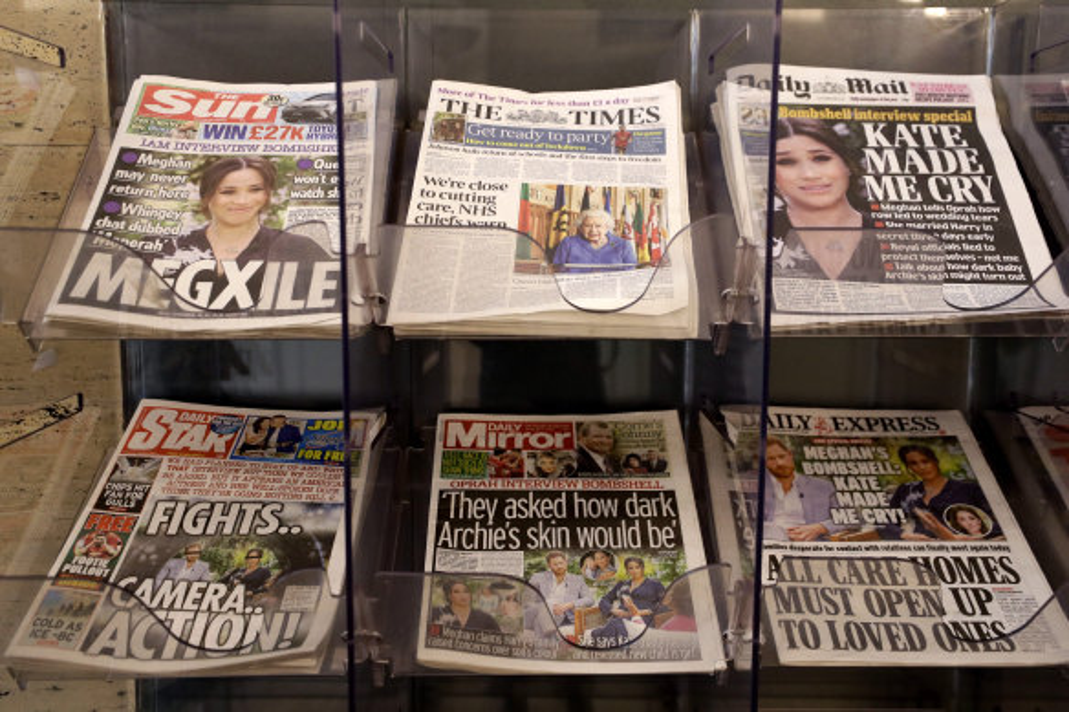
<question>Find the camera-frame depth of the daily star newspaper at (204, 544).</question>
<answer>131.0 cm</answer>
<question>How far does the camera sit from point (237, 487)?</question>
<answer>136.7 cm</answer>
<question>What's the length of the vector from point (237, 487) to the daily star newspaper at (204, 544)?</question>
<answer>8.0 cm</answer>
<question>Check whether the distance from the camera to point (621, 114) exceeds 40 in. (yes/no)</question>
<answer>yes</answer>
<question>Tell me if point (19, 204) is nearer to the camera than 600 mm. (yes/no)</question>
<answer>no</answer>
